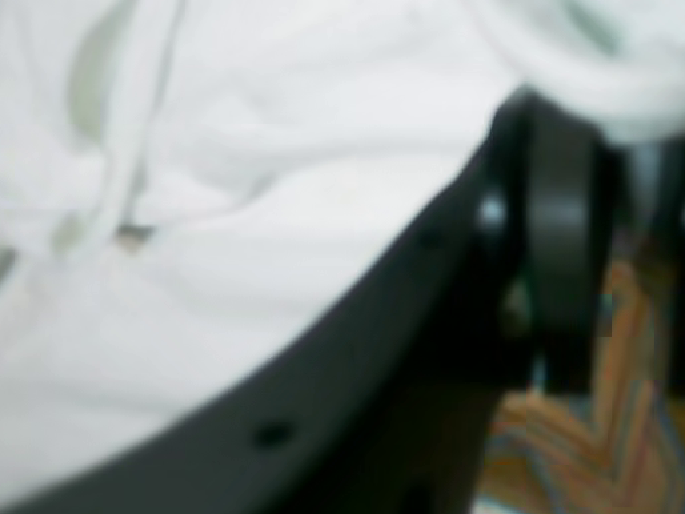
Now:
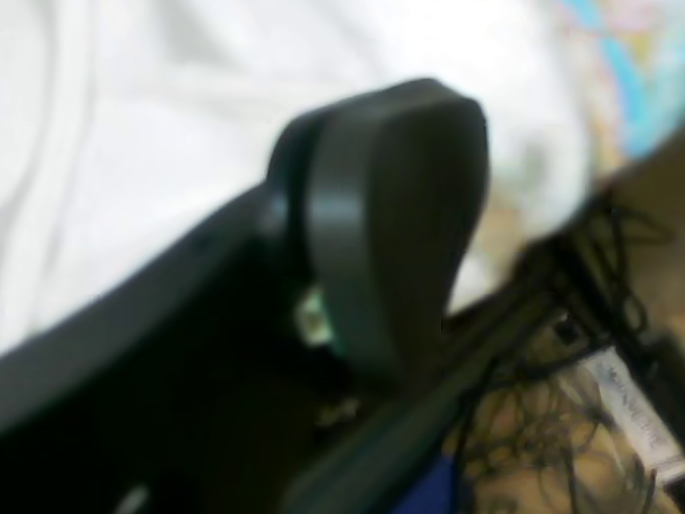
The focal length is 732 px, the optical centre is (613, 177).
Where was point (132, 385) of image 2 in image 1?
on the gripper
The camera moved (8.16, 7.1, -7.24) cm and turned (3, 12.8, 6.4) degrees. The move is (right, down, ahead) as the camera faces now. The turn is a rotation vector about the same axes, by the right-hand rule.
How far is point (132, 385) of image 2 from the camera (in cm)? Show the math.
Same point in image 1: it moves with the camera, so can't triangulate
Depth ≈ 6.1 cm
